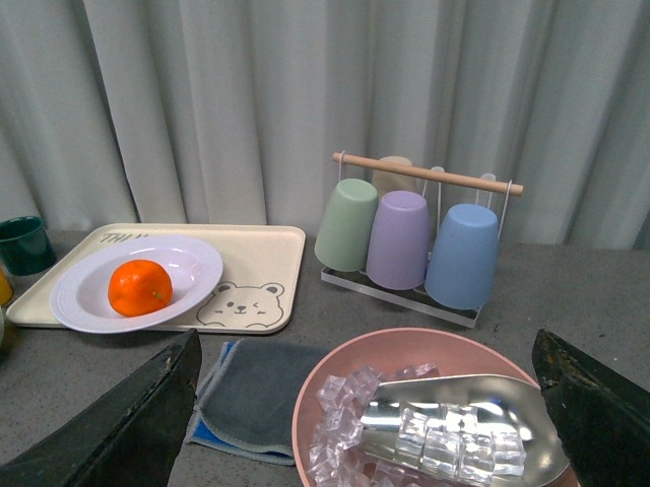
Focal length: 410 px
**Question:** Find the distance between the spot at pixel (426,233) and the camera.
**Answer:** Approximately 0.483 meters.

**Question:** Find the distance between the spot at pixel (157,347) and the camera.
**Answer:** Approximately 0.501 meters.

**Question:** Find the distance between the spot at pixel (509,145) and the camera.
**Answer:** Approximately 0.639 meters.

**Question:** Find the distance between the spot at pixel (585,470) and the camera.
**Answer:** Approximately 0.083 meters.

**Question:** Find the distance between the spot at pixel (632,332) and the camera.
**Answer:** Approximately 0.514 meters.

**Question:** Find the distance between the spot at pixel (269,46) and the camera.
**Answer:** Approximately 0.584 meters.

